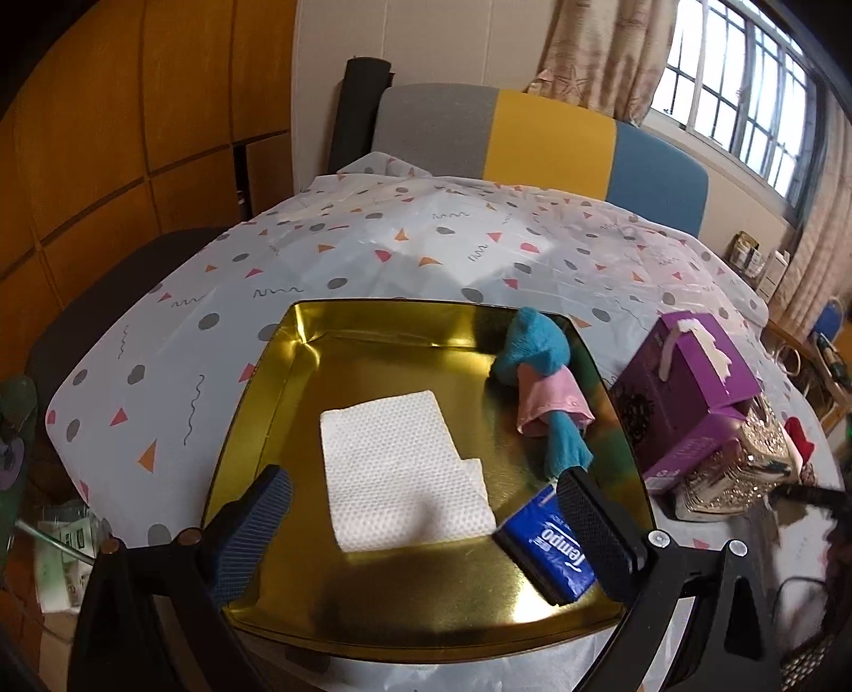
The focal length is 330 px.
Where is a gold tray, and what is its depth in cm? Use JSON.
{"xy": [265, 420], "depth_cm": 24.3}
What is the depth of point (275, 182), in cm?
112.4
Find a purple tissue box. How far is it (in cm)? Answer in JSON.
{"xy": [692, 384], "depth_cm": 16.8}
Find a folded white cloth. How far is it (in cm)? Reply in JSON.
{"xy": [400, 469], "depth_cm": 22.4}
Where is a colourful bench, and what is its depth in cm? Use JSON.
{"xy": [532, 133], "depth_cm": 74.4}
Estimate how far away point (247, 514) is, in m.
0.076
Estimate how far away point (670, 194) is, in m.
0.696
